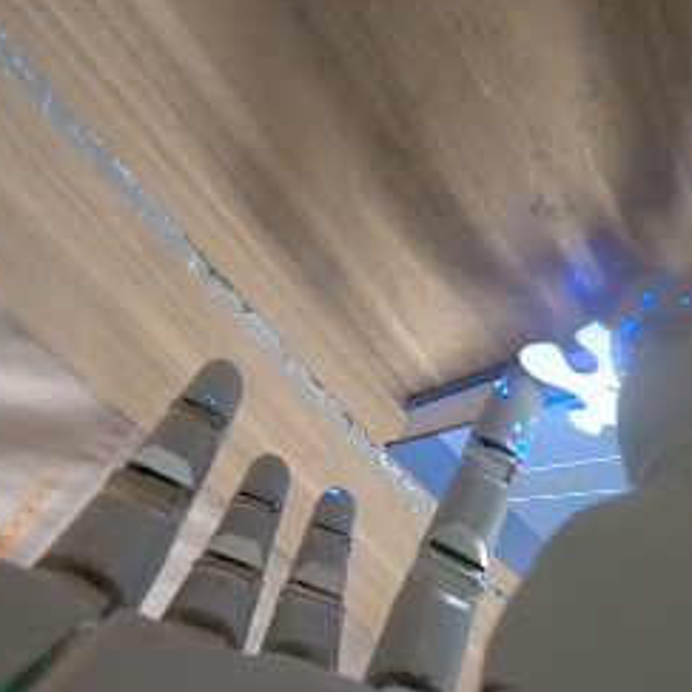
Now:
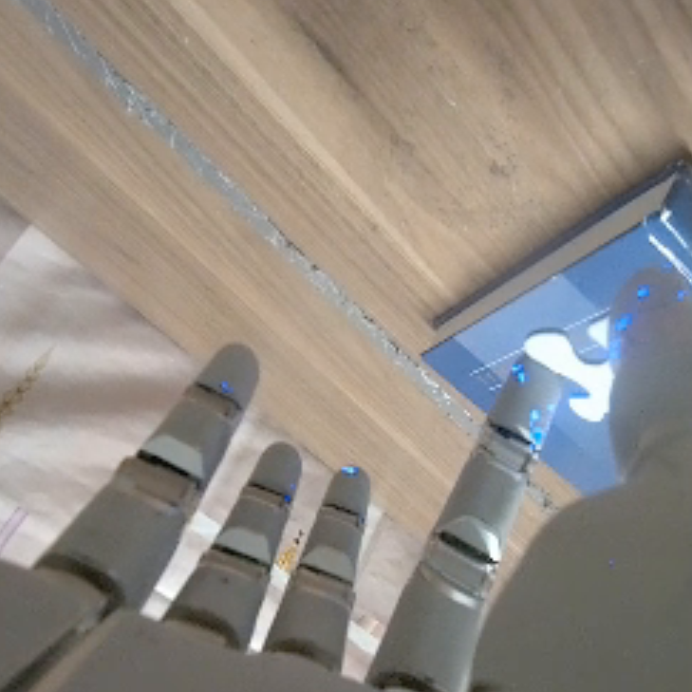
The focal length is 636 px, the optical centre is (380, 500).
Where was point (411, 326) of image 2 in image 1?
[374, 400]
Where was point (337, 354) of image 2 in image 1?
[272, 415]
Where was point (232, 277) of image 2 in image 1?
[137, 304]
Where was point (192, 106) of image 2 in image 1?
[72, 55]
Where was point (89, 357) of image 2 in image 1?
out of view
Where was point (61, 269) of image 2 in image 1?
out of view
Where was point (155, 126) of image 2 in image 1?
[22, 81]
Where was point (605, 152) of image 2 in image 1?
out of view
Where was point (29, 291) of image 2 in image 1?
out of view
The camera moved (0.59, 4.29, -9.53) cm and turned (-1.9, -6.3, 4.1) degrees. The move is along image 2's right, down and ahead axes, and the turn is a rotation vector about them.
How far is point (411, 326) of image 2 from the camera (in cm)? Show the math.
Same point in image 1: (374, 400)
Lens distortion: small, but non-square pixels can throw off triangulation
Estimated depth ≈ 36.0 cm
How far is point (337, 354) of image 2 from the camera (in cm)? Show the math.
Same point in image 1: (272, 415)
Lens distortion: small, but non-square pixels can throw off triangulation
Estimated depth ≈ 43.9 cm
